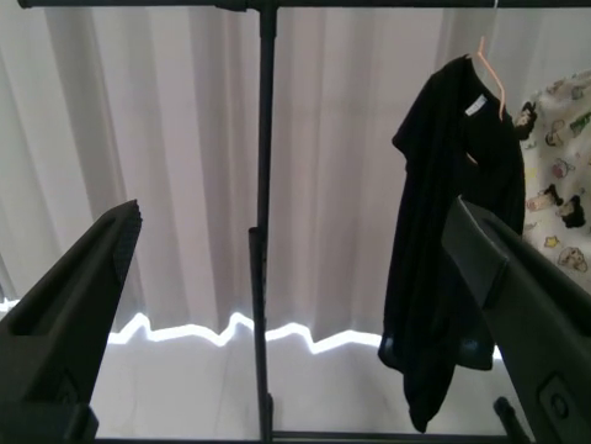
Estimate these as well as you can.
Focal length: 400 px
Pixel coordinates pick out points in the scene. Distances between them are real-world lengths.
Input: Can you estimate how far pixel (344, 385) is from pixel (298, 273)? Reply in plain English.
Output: Roughly 1.3 ft.
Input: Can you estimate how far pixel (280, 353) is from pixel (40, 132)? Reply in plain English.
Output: Roughly 3.5 ft.
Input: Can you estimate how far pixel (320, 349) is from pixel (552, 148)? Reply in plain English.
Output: Roughly 3.2 ft.
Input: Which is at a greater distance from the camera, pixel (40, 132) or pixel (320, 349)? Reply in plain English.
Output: Pixel (320, 349) is deeper.
